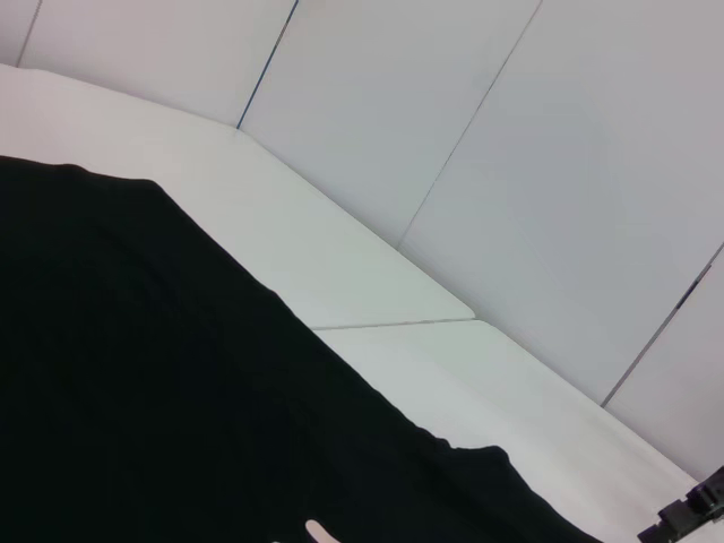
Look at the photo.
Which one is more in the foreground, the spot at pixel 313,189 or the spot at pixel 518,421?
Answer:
From the camera's viewpoint, the closer of the spot at pixel 313,189 and the spot at pixel 518,421 is the spot at pixel 518,421.
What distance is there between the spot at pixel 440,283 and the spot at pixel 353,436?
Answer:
Measured in 3D, the distance from the spot at pixel 440,283 to the spot at pixel 353,436 is 55 cm.
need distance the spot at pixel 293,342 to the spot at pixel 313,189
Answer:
Straight-line distance, the spot at pixel 293,342 to the spot at pixel 313,189: 56 cm.
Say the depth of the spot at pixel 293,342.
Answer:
Looking through the camera, the spot at pixel 293,342 is about 60 cm away.
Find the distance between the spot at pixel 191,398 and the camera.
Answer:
The spot at pixel 191,398 lies at roughly 46 cm from the camera.
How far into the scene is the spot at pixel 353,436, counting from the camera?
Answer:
The photo places the spot at pixel 353,436 at a depth of 52 cm.
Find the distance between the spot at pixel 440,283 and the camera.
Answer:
In this image, the depth of the spot at pixel 440,283 is roughly 104 cm.
